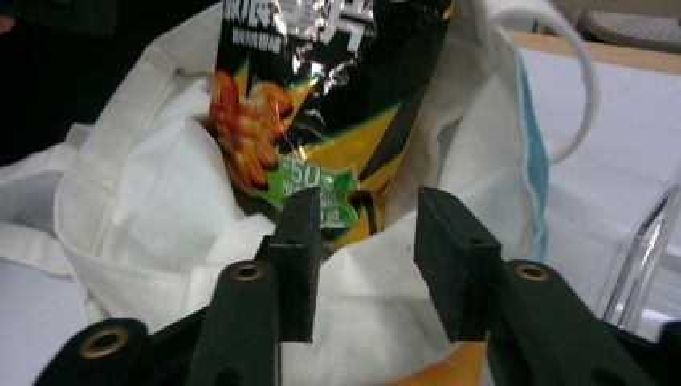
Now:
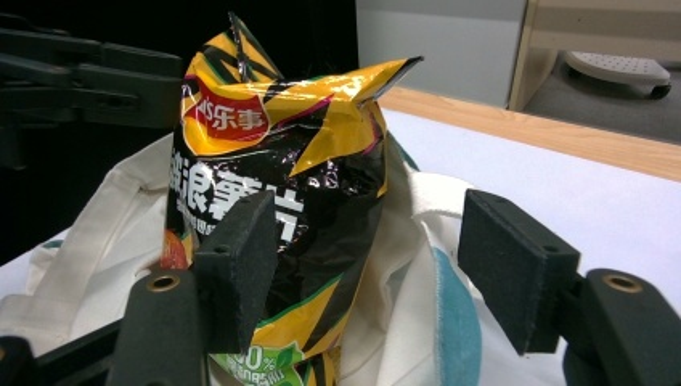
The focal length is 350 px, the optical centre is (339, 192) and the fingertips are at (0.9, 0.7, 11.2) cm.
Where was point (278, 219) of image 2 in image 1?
[345, 30]
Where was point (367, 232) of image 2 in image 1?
[430, 55]
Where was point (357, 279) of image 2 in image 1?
[413, 118]
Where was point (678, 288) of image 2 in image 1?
out of view
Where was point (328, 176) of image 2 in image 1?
out of view
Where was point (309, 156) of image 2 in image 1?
out of view
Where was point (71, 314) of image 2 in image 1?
[116, 172]
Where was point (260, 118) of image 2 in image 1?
out of view
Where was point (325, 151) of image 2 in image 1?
out of view
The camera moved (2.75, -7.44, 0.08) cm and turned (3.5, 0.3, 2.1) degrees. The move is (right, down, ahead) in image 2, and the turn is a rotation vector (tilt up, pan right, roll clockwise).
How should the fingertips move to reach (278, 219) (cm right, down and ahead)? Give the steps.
In image 1: (345, 30)
Lens distortion: small
With the camera's turn undone = (345, 30) rotated by (-3.5, -0.3, -2.1) degrees = (338, 55)
Parallax in y = 55 - 219 = -164 px
Pixels from centre = 55 - 192 = -137 px
Depth = (focal length * move down - pixels from centre * move ahead) / parallax = (350 * (-7.44) - (-137) * 0.08) / (-164) = (-2604 - (-10.96)) / (-164) = -2593.04 / (-164) = 15.8 cm
Right of the camera = (x - centre x) * depth / focal length = (278 - 339) * 15.8 / 350 = -2.8 cm
Down from the camera = (y - centre y) * depth / focal length = (219 - 192) * 15.8 / 350 = 1.2 cm
From the fingertips = (right, down, depth) - fingertips = (-2.8, 1.2, 15.8) - (0.9, 0.7, 11.2) = (-3.7, 0.5, 4.6) cm
Between the fingers? no
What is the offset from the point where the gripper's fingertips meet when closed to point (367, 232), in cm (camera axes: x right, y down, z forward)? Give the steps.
In image 1: (430, 55)
Lens distortion: small
With the camera's turn undone = (430, 55) rotated by (-3.5, -0.3, -2.1) degrees = (422, 76)
Parallax in y = 76 - 232 = -156 px
Pixels from centre = 76 - 192 = -116 px
Depth = (focal length * move down - pixels from centre * move ahead) / parallax = (350 * (-7.44) - (-116) * 0.08) / (-156) = (-2604 - (-9.28)) / (-156) = -2594.72 / (-156) = 16.6 cm
Right of the camera = (x - centre x) * depth / focal length = (367 - 339) * 16.6 / 350 = 1.3 cm
Down from the camera = (y - centre y) * depth / focal length = (232 - 192) * 16.6 / 350 = 1.9 cm
From the fingertips = (right, down, depth) - fingertips = (1.3, 1.9, 16.6) - (0.9, 0.7, 11.2) = (0.4, 1.2, 5.4) cm
Between the fingers? no
